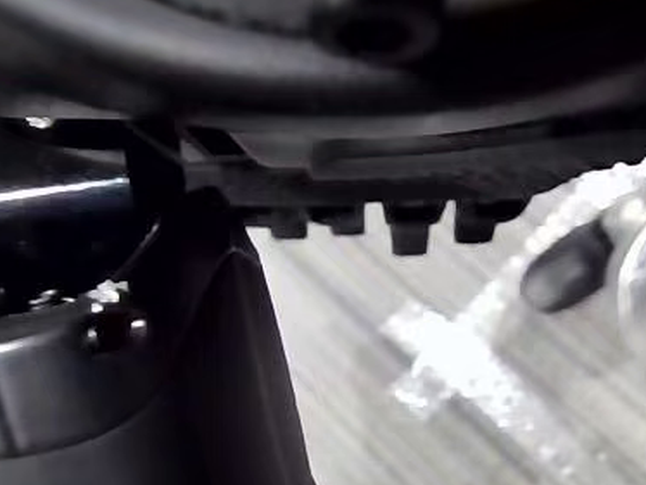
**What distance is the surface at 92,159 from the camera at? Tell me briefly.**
Maybe 5.9 centimetres.

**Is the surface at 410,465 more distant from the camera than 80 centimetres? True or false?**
false

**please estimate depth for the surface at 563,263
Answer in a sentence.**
That's 53.7 centimetres.

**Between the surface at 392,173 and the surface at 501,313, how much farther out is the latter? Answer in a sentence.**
The surface at 501,313 is 50.7 centimetres farther back.

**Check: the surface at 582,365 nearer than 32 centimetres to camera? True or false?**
false

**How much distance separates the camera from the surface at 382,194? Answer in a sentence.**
I'd say 7.9 centimetres.

